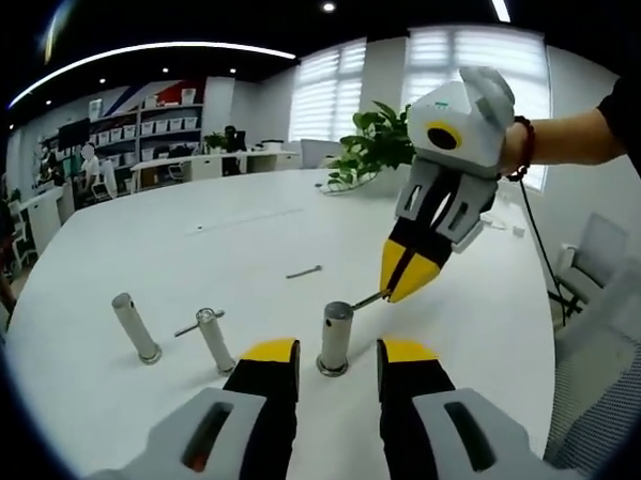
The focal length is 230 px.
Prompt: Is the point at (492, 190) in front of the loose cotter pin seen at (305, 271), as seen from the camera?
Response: Yes.

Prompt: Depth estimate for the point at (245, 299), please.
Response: 23.7 centimetres.

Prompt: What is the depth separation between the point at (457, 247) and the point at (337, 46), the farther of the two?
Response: 272.6 centimetres.

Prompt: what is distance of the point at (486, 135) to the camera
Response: 10.6 centimetres.

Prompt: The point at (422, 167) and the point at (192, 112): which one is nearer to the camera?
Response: The point at (422, 167).

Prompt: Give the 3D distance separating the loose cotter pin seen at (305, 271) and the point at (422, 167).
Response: 19.7 centimetres.

